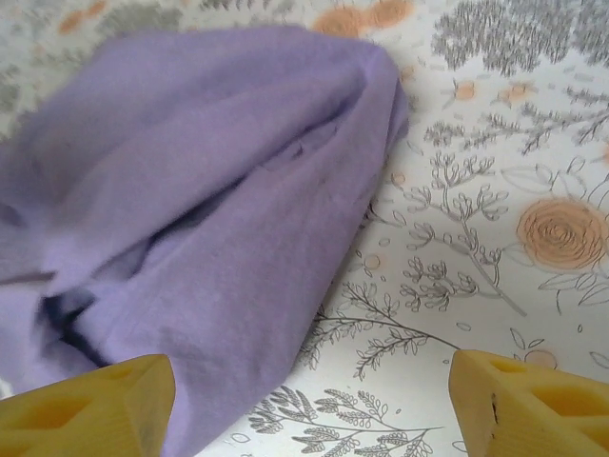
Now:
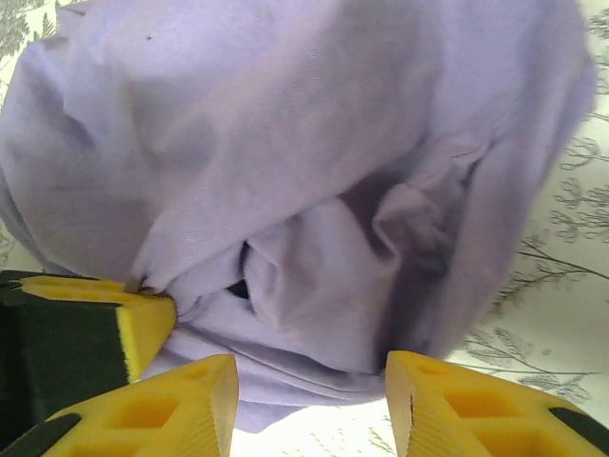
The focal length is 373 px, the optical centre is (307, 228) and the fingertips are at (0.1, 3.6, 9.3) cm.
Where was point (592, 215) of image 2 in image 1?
[431, 287]
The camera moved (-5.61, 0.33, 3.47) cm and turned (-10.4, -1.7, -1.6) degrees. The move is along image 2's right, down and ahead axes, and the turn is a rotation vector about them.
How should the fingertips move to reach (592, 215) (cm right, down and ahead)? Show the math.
In image 1: (431, 287)
Lens distortion: small
With the camera's turn undone = (431, 287) rotated by (10.4, 1.7, 1.6) degrees = (441, 223)
Parallax in x = 441 − 592 = -151 px
Pixels from centre = 441 − 307 = 134 px
Depth = (focal length × move right − pixels from centre × move ahead) / parallax = (373 × (-5.61) − 134 × 3.47) / (-151) = (-2092.53 − 464.98) / (-151) = -2557.51 / (-151) = 16.9 cm
Right of the camera ≈ 13.1 cm
Down from the camera ≈ -0.6 cm
From the fingertips = (right, down, depth) − fingertips = (13.1, -0.6, 16.9) − (0.1, 3.6, 9.3) = (13.0, -4.2, 7.6) cm
If I closed now, would that point be between the fingertips? no
